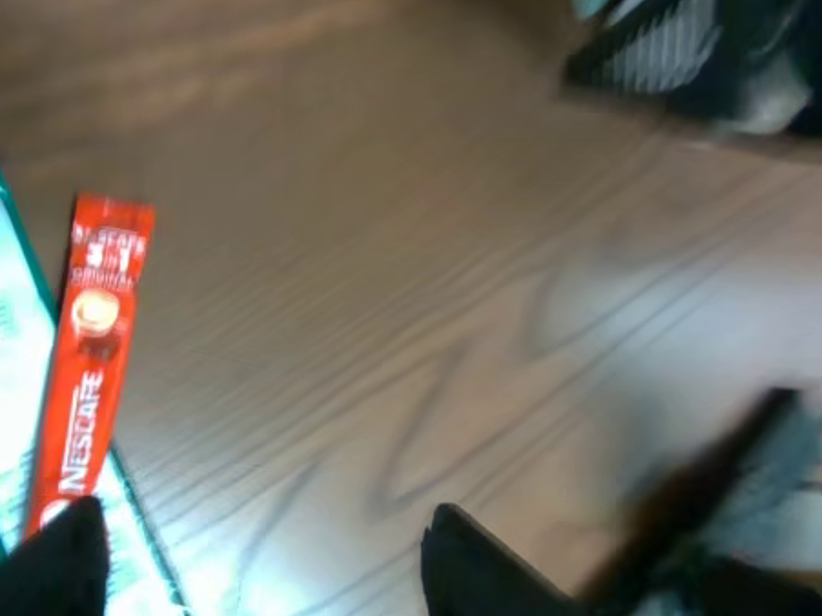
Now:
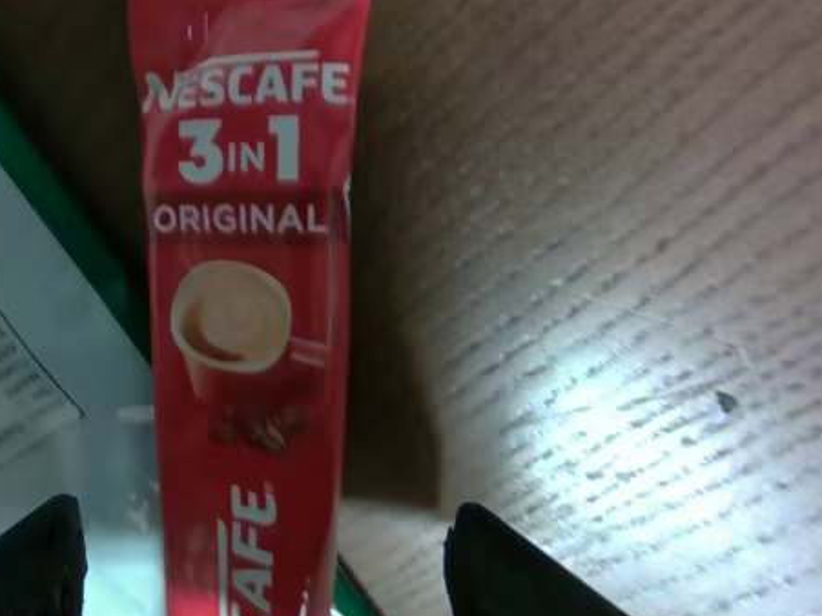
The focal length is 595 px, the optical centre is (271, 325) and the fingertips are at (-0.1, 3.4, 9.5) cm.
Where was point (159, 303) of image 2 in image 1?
[68, 301]
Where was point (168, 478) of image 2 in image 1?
[58, 367]
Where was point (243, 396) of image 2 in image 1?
[94, 339]
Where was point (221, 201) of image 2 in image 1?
[99, 270]
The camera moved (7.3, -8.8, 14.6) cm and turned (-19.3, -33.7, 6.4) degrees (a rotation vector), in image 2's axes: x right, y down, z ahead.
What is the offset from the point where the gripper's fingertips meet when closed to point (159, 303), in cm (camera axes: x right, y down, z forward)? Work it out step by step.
In image 1: (68, 301)
Lens distortion: small
Without the rotation = (68, 301) rotated by (19.3, 33.7, -6.4) degrees = (416, 91)
Shift in x = 416 - 159 = 257 px
Pixels from centre = 416 - 271 = 145 px
Depth = (focal length * move right - pixels from centre * move ahead) / shift = (595 * 7.3 - 145 * 14.6) / 257 = (4343.5 - 2117) / 257 = 2226.5 / 257 = 8.7 cm
Right of the camera = (x - centre x) * depth / focal length = (159 - 271) * 8.7 / 595 = -1.6 cm
Down from the camera = (y - centre y) * depth / focal length = (303 - 325) * 8.7 / 595 = -0.3 cm
Offset = (right, down, depth) - fingertips = (-1.6, -0.3, 8.7) - (-0.1, 3.4, 9.5) = (-1.5, -3.7, -0.8) cm
Between the fingers? no
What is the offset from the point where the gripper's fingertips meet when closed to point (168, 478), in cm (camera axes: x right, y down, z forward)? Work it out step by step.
In image 1: (58, 367)
Lens distortion: small
Without the rotation = (58, 367) rotated by (19.3, 33.7, -6.4) degrees = (415, 162)
Shift in y = 162 - 478 = -316 px
Pixels from centre = 162 - 325 = -163 px
Depth = (focal length * move down - pixels from centre * move ahead) / shift = (595 * (-8.8) - (-163) * 14.6) / (-316) = (-5236 - (-2379.8)) / (-316) = -2856.2 / (-316) = 9.0 cm
Right of the camera = (x - centre x) * depth / focal length = (168 - 271) * 9.0 / 595 = -1.6 cm
Down from the camera = (y - centre y) * depth / focal length = (478 - 325) * 9.0 / 595 = 2.3 cm
Offset = (right, down, depth) - fingertips = (-1.6, 2.3, 9.0) - (-0.1, 3.4, 9.5) = (-1.5, -1.1, -0.5) cm
Between the fingers? maybe
